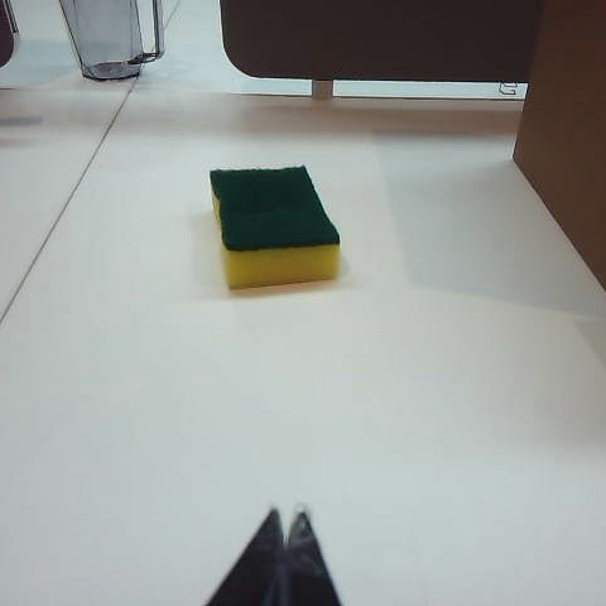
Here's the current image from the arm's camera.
What's the camera's distance to the sponge at column 279, row 236? Answer in m. Answer in JSON.
=> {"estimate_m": 0.344}
What direction, left or right, puts the gripper in line with the sponge at column 279, row 236? Answer in JSON.
=> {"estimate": "left"}
